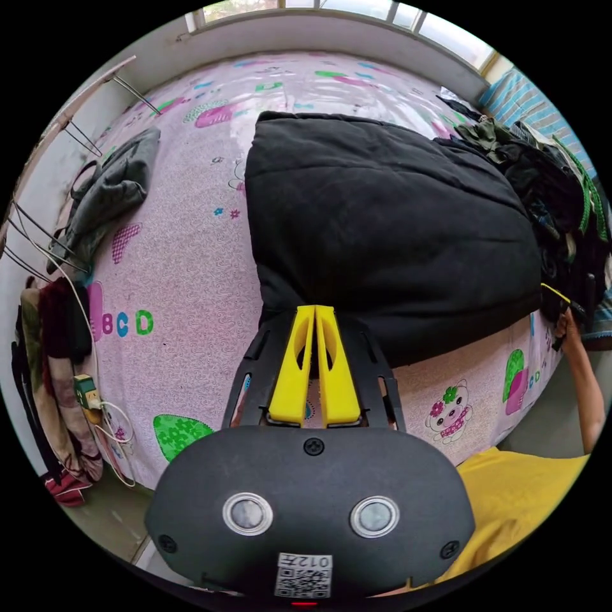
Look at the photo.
(1) Quick one: depth of pixel (421,226) in centimeters?
Solution: 16.2cm
(2) How far away from the viewer does pixel (326,222) sit in centimeters?
Solution: 17.0cm
(3) Need depth of pixel (449,400) from the camera. I need it in centimeters.
Solution: 26.5cm
(4) how far is pixel (187,403) from pixel (302,468) in real life
I need it in centimeters.
Solution: 30.6cm
(5) Which one is deeper in the image, pixel (187,403) or pixel (302,468)?
Solution: Pixel (187,403)
(6) Along the viewing direction, how far away is pixel (284,217) in centimeters?
Solution: 17.3cm
(7) What's the distance from my viewpoint to pixel (223,240) in centimeters?
Solution: 26.1cm
